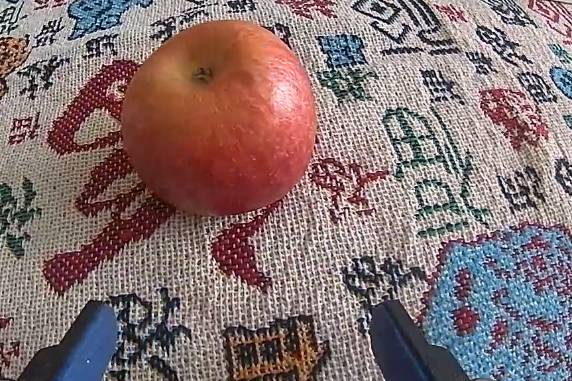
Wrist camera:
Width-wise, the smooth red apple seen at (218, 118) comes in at 0.061 m.
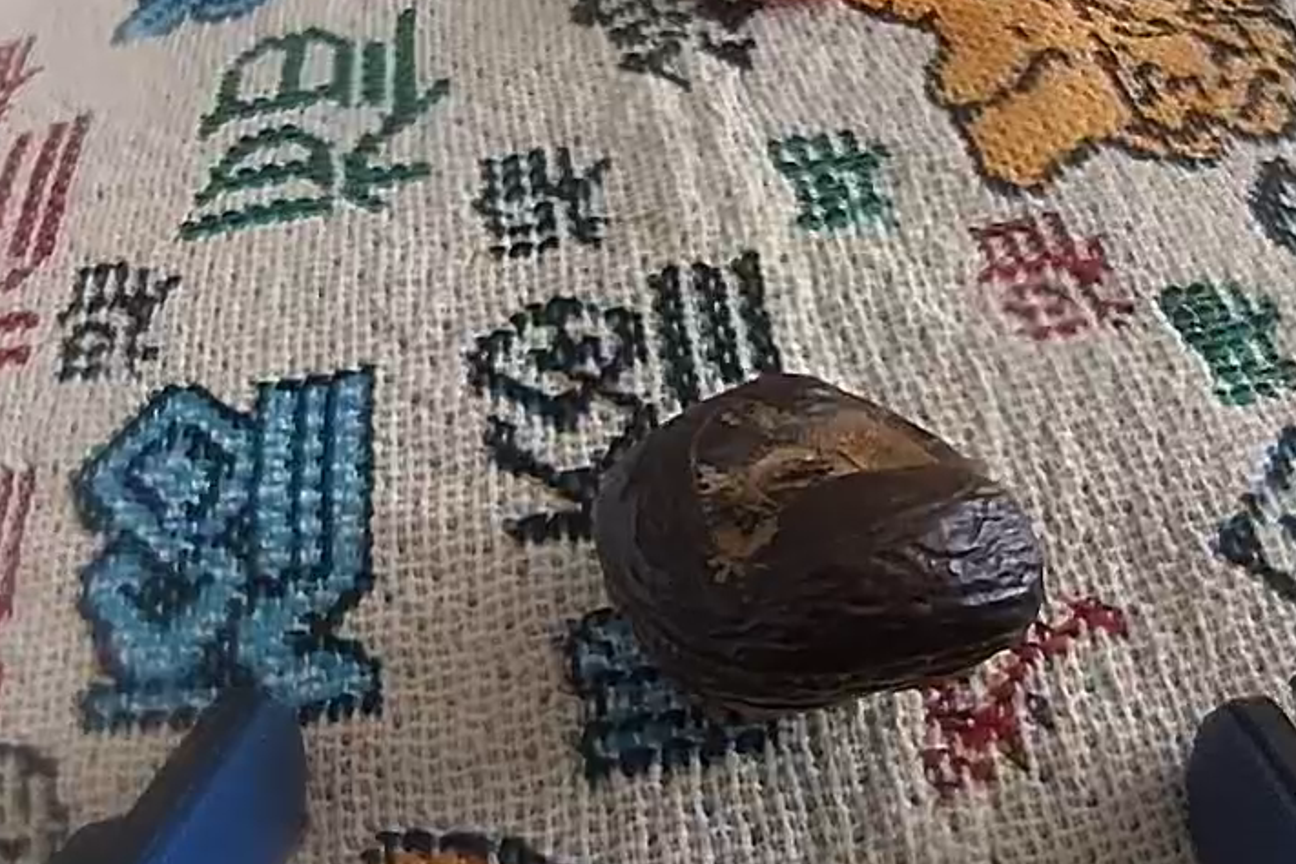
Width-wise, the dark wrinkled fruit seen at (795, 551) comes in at 0.035 m.
